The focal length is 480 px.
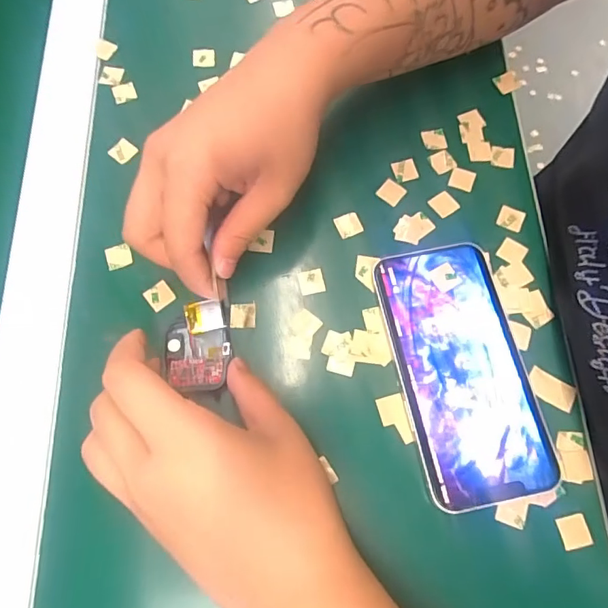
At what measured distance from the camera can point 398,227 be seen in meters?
0.308

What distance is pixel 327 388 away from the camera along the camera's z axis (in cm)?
27.6

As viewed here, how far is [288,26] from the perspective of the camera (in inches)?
10.04

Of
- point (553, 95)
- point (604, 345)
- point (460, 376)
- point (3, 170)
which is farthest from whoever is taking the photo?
point (553, 95)

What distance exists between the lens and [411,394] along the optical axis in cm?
26.9

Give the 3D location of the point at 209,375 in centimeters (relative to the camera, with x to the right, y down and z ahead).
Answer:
(-5.3, 4.0, 27.0)

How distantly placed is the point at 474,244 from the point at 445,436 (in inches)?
4.77

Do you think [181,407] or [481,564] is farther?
[481,564]

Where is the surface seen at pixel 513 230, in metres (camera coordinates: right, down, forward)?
(0.134, -0.047, 0.308)

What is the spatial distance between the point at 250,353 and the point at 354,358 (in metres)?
0.061

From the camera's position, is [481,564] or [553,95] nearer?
[481,564]

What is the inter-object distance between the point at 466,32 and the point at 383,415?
0.792 feet

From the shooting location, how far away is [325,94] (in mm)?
250

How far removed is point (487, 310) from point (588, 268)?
56 millimetres

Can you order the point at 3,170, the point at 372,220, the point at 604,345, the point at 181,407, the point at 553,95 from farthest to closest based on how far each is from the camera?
the point at 553,95 → the point at 3,170 → the point at 372,220 → the point at 604,345 → the point at 181,407

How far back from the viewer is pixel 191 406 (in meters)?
0.213

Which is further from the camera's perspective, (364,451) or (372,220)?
(372,220)

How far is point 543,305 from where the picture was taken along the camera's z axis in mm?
292

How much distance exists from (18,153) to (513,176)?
112.6cm

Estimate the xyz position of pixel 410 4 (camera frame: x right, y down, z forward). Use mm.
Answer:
(58, -164, 261)

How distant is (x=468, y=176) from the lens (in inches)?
12.55

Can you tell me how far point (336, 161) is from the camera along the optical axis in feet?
1.060

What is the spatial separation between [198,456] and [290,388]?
0.085m
